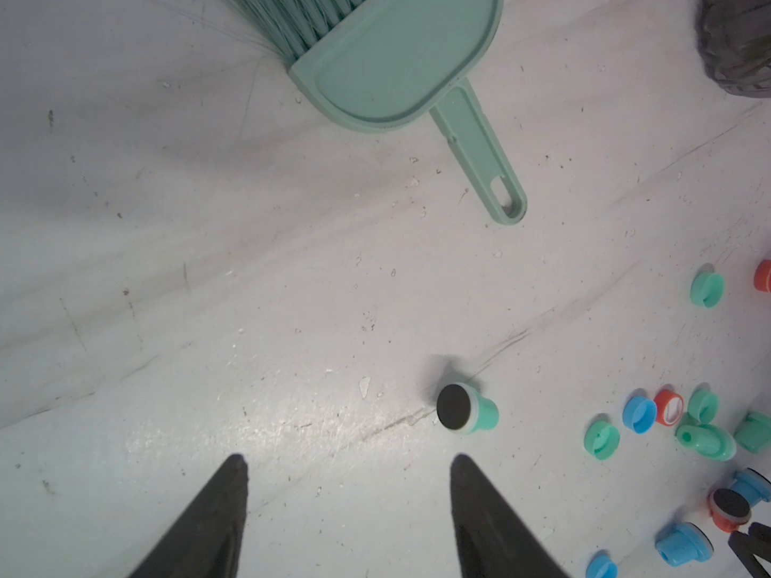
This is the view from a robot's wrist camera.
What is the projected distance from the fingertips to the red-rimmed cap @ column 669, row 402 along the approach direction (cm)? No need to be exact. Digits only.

15

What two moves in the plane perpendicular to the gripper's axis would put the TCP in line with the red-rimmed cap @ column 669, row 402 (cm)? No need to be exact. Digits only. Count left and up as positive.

[-25, -13]

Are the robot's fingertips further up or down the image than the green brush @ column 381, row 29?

down

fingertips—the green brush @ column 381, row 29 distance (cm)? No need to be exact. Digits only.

17

